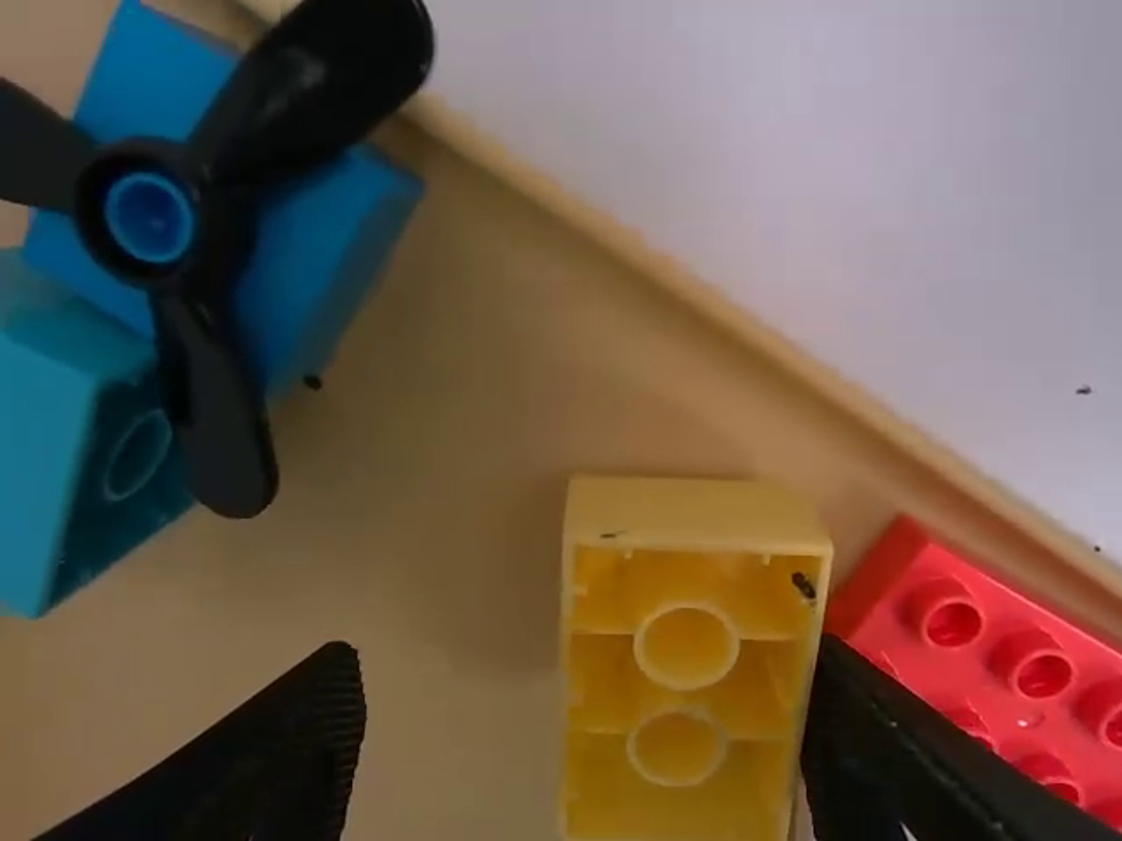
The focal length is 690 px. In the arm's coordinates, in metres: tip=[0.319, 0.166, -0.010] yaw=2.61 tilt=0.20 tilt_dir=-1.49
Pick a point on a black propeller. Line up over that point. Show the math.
Black propeller: pixel (228, 318)
Going straight down, the gripper lands at: (579, 675)
Offset right in the image ~ -0.040 m
Offset up in the image ~ 0.051 m
Image right, in the arm's axes = (cos(yaw), sin(yaw)) = (cos(2.61), sin(2.61)) = (-0.862, 0.507)
Image up, in the arm's axes = (-sin(yaw), cos(yaw)) = (-0.507, -0.862)
Move = offset right * image right + offset up * image up = -0.040 * (-0.862, 0.507) + 0.051 * (-0.507, -0.862) = (0.009, -0.064) m
Target = tip + move = (0.319, 0.166) + (0.009, -0.064) = (0.328, 0.102) m
Length of the move = sqrt(0.009**2 + (-0.064)**2) = 0.065 m
Lined up to begin with (within 0.02 m)? 0.065 >= 0.02, so no
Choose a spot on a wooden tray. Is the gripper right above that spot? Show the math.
Wooden tray: pixel (467, 421)
Going straight down, the gripper lands at: (579, 675)
Offset right in the image ~ -0.019 m
Offset up in the image ~ 0.032 m
Image right, in the arm's axes = (cos(yaw), sin(yaw)) = (cos(2.61), sin(2.61)) = (-0.862, 0.507)
Image up, in the arm's axes = (-sin(yaw), cos(yaw)) = (-0.507, -0.862)
Move = offset right * image right + offset up * image up = -0.019 * (-0.862, 0.507) + 0.032 * (-0.507, -0.862) = (0.000, -0.037) m
Target = tip + move = (0.319, 0.166) + (0.000, -0.037) = (0.319, 0.129) m
Length of the move = sqrt(0.000**2 + (-0.037)**2) = 0.037 m
Lined up (within 0.02 m)? 0.037 >= 0.02, so no
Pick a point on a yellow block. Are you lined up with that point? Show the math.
Yellow block: pixel (682, 657)
Going straight down, the gripper lands at: (579, 675)
Offset right in the image ~ 0.013 m
Offset up in the image ~ 0.009 m
Image right, in the arm's axes = (cos(yaw), sin(yaw)) = (cos(2.61), sin(2.61)) = (-0.862, 0.507)
Image up, in the arm's axes = (-sin(yaw), cos(yaw)) = (-0.507, -0.862)
Move = offset right * image right + offset up * image up = 0.013 * (-0.862, 0.507) + 0.009 * (-0.507, -0.862) = (-0.016, -0.001) m
Target = tip + move = (0.319, 0.166) + (-0.016, -0.001) = (0.303, 0.165) m
Length of the move = sqrt((-0.016)**2 + (-0.001)**2) = 0.016 m
Lined up (within 0.02 m)? 0.016 < 0.02, so yes
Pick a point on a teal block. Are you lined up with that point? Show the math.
Teal block: pixel (55, 438)
Going straight down, the gripper lands at: (579, 675)
Offset right in the image ~ -0.055 m
Offset up in the image ~ 0.038 m
Image right, in the arm's axes = (cos(yaw), sin(yaw)) = (cos(2.61), sin(2.61)) = (-0.862, 0.507)
Image up, in the arm's axes = (-sin(yaw), cos(yaw)) = (-0.507, -0.862)
Move = offset right * image right + offset up * image up = -0.055 * (-0.862, 0.507) + 0.038 * (-0.507, -0.862) = (0.028, -0.061) m
Target = tip + move = (0.319, 0.166) + (0.028, -0.061) = (0.347, 0.105) m
Length of the move = sqrt(0.028**2 + (-0.061)**2) = 0.067 m
Lined up (within 0.02 m)? 0.067 >= 0.02, so no
